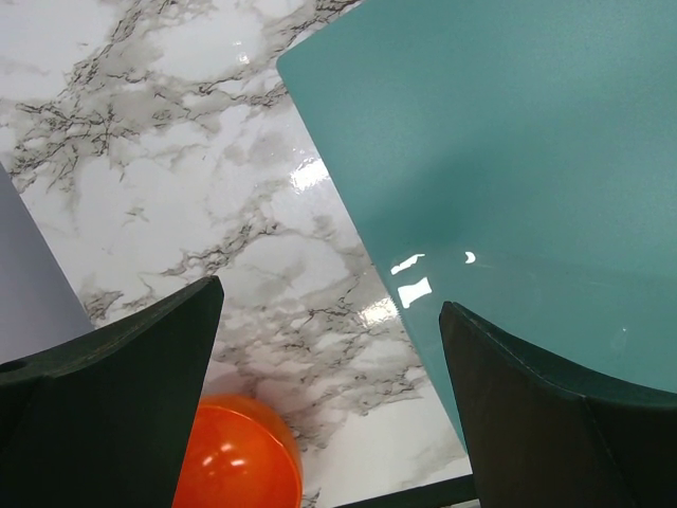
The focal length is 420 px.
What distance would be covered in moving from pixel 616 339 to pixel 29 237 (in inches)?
17.25

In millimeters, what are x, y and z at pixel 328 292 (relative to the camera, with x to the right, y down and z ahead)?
(-9, 23, 291)

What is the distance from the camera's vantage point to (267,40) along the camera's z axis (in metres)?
0.260

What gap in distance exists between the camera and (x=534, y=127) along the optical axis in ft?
0.800

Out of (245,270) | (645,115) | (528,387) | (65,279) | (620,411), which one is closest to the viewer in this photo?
(620,411)

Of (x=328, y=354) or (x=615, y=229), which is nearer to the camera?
(x=615, y=229)

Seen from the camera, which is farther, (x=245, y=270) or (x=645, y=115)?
(x=245, y=270)

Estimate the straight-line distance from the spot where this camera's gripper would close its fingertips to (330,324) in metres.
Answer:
0.150

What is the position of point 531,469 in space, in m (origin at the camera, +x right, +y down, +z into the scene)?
(0.036, 0.039, 0.077)

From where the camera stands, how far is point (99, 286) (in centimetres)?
32.4

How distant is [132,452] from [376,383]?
22.5cm

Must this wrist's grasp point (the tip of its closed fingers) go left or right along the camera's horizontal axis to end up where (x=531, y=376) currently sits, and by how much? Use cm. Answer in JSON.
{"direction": "right", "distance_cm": 4.3}

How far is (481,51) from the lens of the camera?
23.9cm

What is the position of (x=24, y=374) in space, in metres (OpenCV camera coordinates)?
(-0.059, 0.021, 0.076)

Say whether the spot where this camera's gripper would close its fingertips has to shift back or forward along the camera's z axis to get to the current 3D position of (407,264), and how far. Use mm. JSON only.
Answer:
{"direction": "forward", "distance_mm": 127}

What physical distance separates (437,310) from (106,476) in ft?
0.745

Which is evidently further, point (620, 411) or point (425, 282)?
point (425, 282)

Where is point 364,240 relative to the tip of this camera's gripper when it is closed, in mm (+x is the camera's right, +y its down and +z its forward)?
(22, -31, 129)

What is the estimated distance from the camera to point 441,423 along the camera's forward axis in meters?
0.299

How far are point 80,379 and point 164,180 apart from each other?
0.797ft

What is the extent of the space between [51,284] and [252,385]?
0.611 ft

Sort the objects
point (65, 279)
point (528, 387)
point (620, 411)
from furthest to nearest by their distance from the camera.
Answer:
point (65, 279), point (528, 387), point (620, 411)

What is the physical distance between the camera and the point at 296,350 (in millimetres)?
306

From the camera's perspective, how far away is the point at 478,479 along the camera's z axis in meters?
0.108

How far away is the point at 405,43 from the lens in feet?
0.807

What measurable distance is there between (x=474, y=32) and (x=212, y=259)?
0.739 feet

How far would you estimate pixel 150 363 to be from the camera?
102 mm
